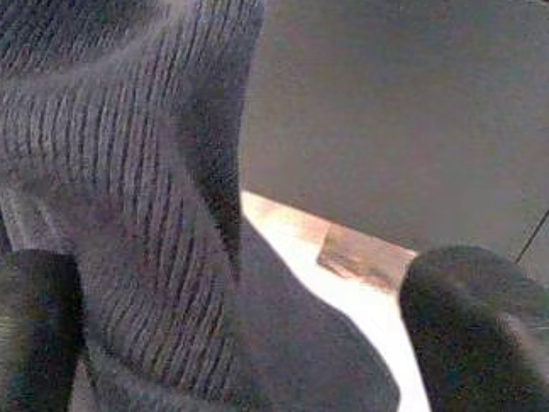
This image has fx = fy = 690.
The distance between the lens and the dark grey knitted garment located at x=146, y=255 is 78 millimetres.
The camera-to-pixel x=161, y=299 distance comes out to 79 millimetres.
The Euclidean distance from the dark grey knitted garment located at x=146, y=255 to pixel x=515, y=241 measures 638 millimetres.
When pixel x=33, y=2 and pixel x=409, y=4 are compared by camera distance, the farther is pixel x=409, y=4.
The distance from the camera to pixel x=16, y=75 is 76 millimetres.
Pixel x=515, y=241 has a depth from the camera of 669 millimetres.
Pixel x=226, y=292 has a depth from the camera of 81 millimetres.
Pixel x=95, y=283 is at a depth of 80 millimetres.
